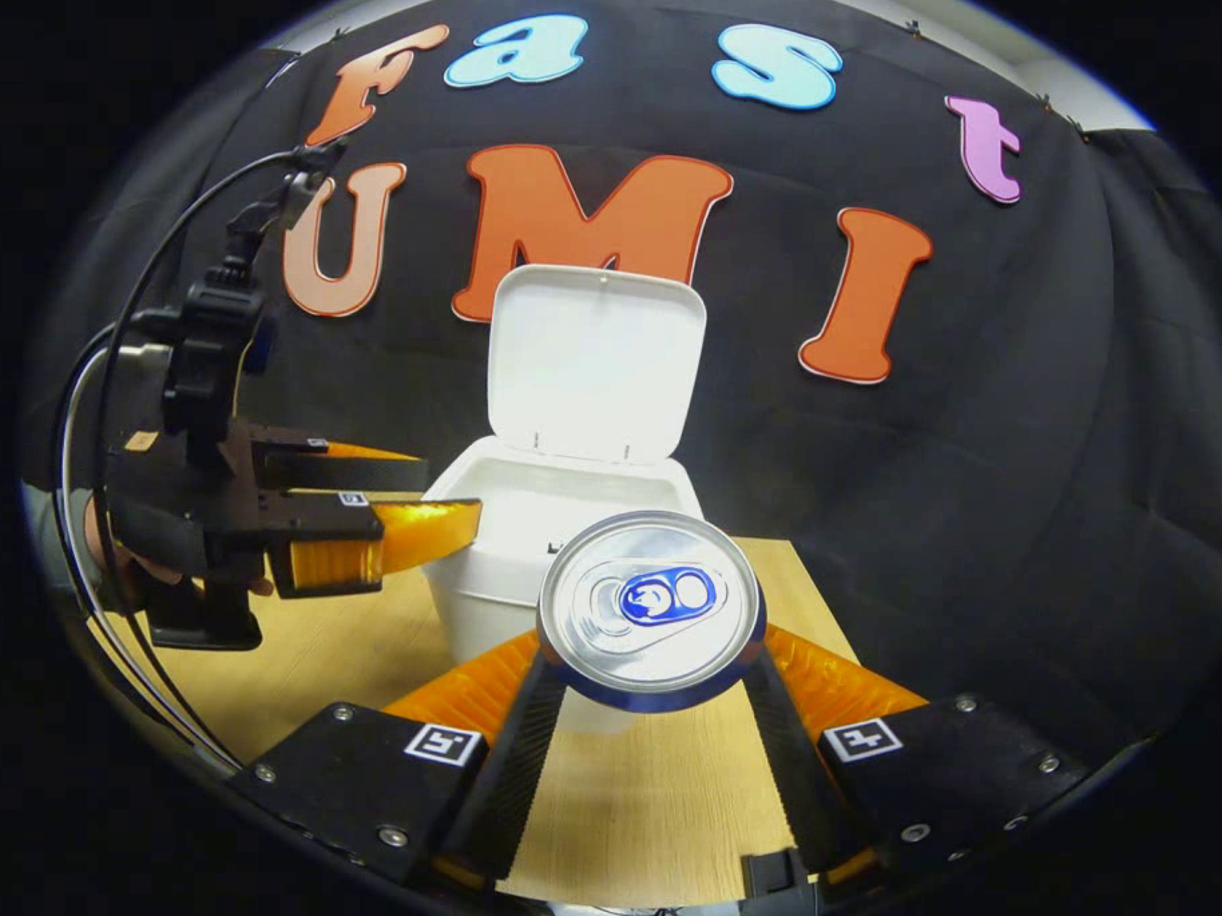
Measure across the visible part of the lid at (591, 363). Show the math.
Physical size ≈ 18.5 cm
Endpoints: (489, 351), (693, 375)
Apparent size = √((693 - 489)² + (375 - 351)²) = 205 px
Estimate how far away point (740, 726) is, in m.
0.32
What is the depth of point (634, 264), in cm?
45.1
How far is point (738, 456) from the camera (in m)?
0.59
